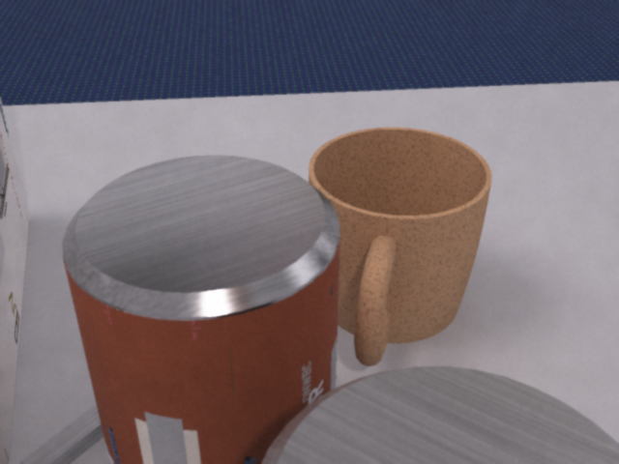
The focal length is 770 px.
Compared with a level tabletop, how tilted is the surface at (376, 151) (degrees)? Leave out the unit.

88

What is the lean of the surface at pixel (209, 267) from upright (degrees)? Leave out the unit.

90

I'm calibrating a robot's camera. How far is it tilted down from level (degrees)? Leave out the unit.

35

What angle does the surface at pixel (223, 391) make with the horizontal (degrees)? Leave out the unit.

90

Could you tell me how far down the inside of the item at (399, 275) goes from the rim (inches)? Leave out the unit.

2.4

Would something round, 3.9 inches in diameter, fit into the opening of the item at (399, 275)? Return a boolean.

false

